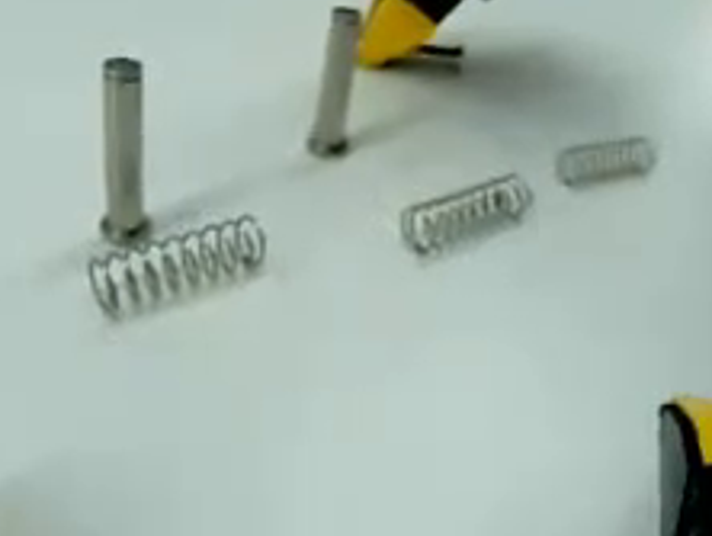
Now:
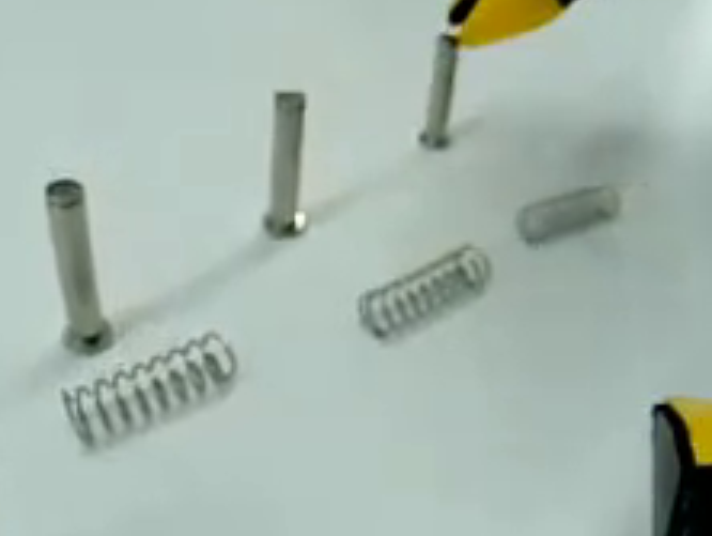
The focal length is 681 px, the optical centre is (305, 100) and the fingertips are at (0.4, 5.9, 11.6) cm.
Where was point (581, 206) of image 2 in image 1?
[618, 156]
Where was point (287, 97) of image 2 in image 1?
[343, 12]
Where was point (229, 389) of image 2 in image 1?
[261, 276]
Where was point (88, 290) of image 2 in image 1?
[133, 179]
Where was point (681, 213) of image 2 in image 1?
out of view
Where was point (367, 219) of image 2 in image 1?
[407, 149]
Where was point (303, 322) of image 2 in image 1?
[340, 233]
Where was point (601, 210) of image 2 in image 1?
[636, 163]
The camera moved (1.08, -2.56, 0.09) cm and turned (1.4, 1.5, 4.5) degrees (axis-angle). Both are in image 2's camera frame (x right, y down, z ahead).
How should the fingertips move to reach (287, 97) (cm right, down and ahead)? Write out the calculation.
In image 1: (343, 12)
Lens distortion: small
With the camera's turn undone = (343, 12) rotated by (-1.4, -1.5, -4.5) degrees = (319, 27)
Disparity in y = 27 - 97 = -70 px
Pixels from centre = 27 - 100 = -73 px
Depth = (focal length * move down - pixels from centre * move ahead) / disparity = (681 * (-2.56) - (-73) * 0.09) / (-70) = (-1743.36 - (-6.57)) / (-70) = -1736.79 / (-70) = 24.8 cm
Right of the camera = (x - centre x) * depth / focal length = (287 - 305) * 24.8 / 681 = -0.7 cm
Down from the camera = (y - centre y) * depth / focal length = (97 - 100) * 24.8 / 681 = -0.1 cm
Offset = (right, down, depth) - fingertips = (-0.7, -0.1, 24.8) - (0.4, 5.9, 11.6) = (-1.1, -6.0, 13.2) cm
Between the fingers? no
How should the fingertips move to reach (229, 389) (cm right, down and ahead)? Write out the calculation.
In image 1: (261, 276)
Lens distortion: too large to triangulate
Depth: about 19.2 cm
Right of the camera: about -2.3 cm
Down from the camera: about 8.7 cm
Offset = (right, down, depth) - fingertips = (-2.3, 8.7, 19.2) - (0.4, 5.9, 11.6) = (-2.7, 2.8, 7.6) cm
Between the fingers? no
